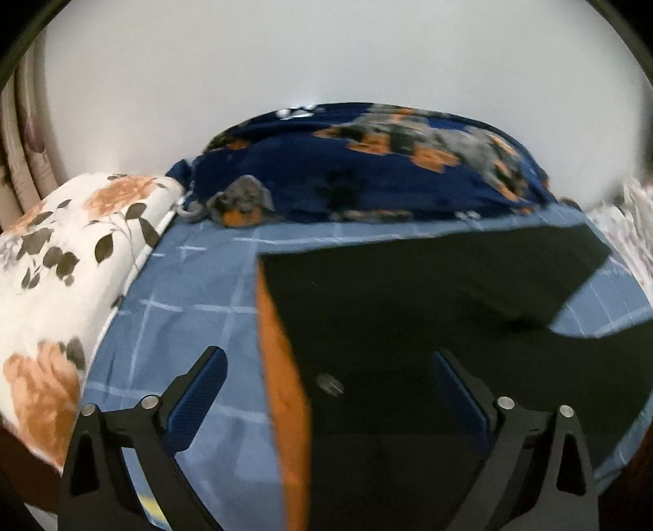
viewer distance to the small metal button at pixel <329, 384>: 0.199m
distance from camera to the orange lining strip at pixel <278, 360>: 0.222m
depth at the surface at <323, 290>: 0.265m
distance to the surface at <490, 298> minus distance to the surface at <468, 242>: -0.077m
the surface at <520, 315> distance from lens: 0.225m
